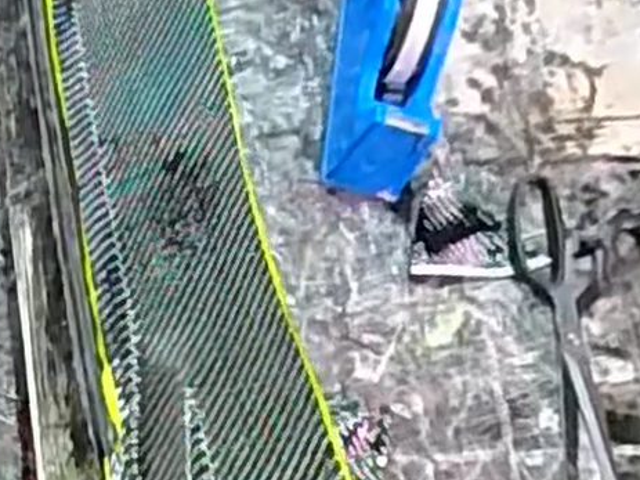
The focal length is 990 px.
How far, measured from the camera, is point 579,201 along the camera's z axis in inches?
31.84

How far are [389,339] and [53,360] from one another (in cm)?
26.1

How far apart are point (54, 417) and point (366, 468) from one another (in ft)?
0.76

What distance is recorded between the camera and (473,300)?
2.445 ft

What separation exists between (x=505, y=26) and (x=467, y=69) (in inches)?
2.03

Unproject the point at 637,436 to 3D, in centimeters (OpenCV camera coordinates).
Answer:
(21.0, 13.8, 74.4)

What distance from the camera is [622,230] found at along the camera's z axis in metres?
0.80

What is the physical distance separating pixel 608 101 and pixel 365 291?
250mm

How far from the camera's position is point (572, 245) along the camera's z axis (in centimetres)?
78.3

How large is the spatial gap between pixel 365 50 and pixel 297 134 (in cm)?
7.5

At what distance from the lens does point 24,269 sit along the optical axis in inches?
23.39

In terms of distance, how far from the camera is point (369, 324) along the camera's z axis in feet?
2.37

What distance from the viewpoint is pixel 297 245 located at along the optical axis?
73.0cm

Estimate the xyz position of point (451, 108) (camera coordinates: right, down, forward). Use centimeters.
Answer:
(9.1, -9.7, 81.0)

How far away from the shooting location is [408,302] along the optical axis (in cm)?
73.4

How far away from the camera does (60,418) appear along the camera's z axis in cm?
53.3

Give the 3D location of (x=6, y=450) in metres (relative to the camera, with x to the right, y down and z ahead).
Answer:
(-0.205, 0.138, 0.619)
